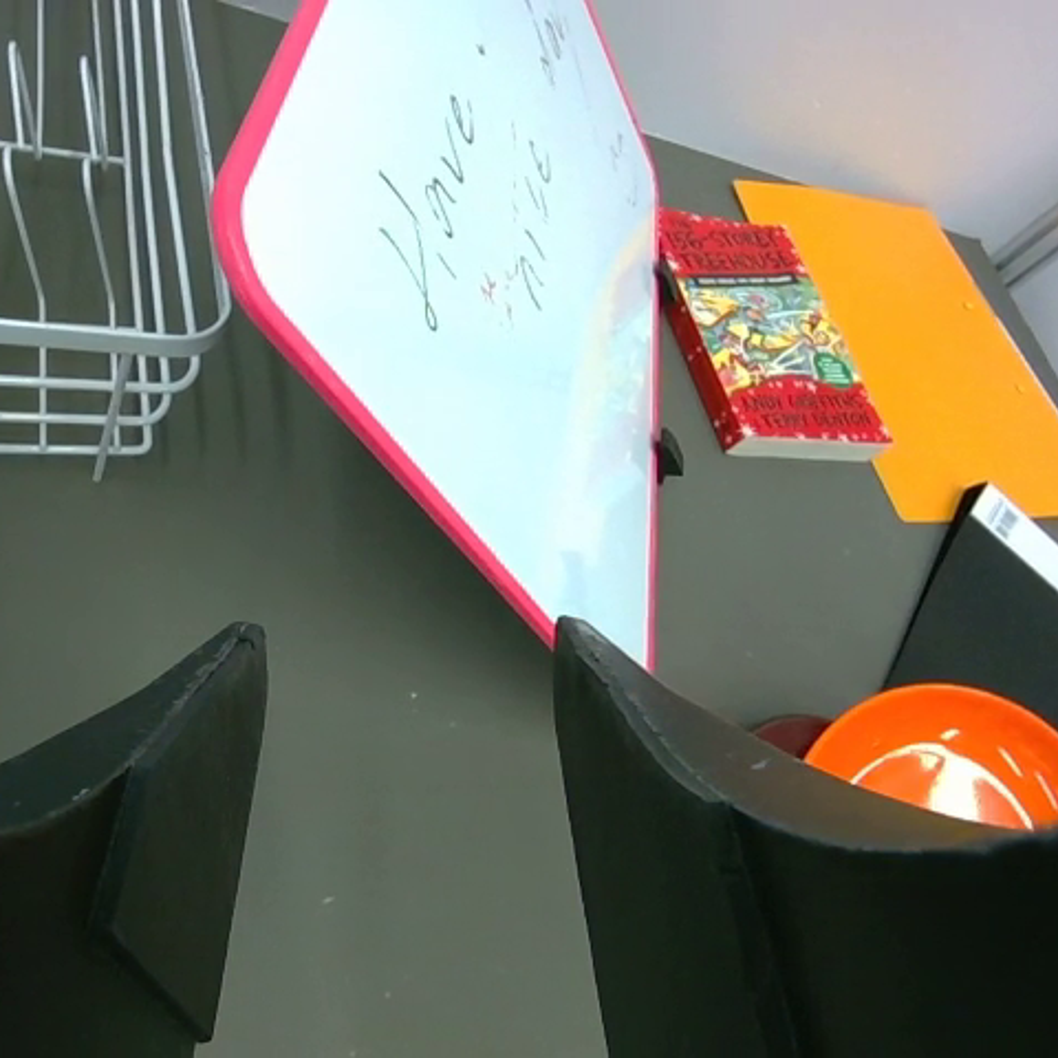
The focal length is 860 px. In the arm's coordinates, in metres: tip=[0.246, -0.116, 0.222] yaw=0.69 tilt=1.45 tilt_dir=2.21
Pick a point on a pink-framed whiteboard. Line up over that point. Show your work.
Pink-framed whiteboard: pixel (437, 197)
Spot straight below the gripper: (199, 869)
Offset right in the picture ≈ 0.025 m
Offset up in the picture ≈ 0.189 m
Picture right, in the arm's axes = (cos(yaw), sin(yaw)) = (cos(0.69), sin(0.69)) = (0.771, 0.637)
Picture up, in the arm's axes = (-sin(yaw), cos(yaw)) = (-0.637, 0.771)
Move = offset right × picture right + offset up × picture up = 0.025 × (0.771, 0.637) + 0.189 × (-0.637, 0.771) = (-0.101, 0.162) m
New position = tip + move = (0.246, -0.116) + (-0.101, 0.162) = (0.145, 0.046) m
Length of the move = √((-0.101)² + 0.162²) = 0.191 m
Lined up to begin with (within 0.02 m)? 0.191 ≥ 0.02, so no
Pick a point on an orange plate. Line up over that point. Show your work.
Orange plate: pixel (942, 748)
Spot straight below the gripper: (199, 869)
Offset right in the picture ≈ 0.300 m
Offset up in the picture ≈ 0.059 m
Picture right, in the arm's axes = (cos(yaw), sin(yaw)) = (cos(0.69), sin(0.69)) = (0.771, 0.637)
Picture up, in the arm's axes = (-sin(yaw), cos(yaw)) = (-0.637, 0.771)
Move = offset right × picture right + offset up × picture up = 0.300 × (0.771, 0.637) + 0.059 × (-0.637, 0.771) = (0.194, 0.237) m
New position = tip + move = (0.246, -0.116) + (0.194, 0.237) = (0.440, 0.121) m
Length of the move = √(0.194² + 0.237²) = 0.306 m
Lined up to begin with (within 0.02 m)? 0.306 ≥ 0.02, so no
